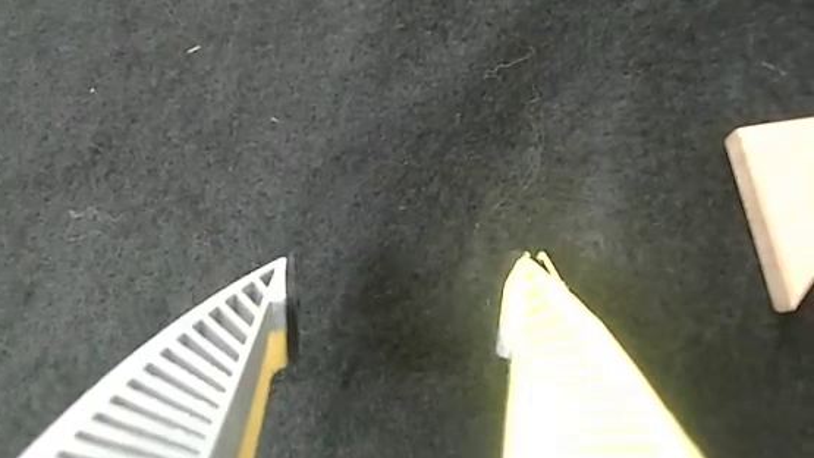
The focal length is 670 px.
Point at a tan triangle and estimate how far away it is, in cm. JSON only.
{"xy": [778, 206], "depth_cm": 12.1}
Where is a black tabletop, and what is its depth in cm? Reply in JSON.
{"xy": [317, 0], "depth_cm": 15.2}
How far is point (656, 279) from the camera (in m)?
0.131
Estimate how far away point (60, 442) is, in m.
0.082
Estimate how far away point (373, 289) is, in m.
0.139
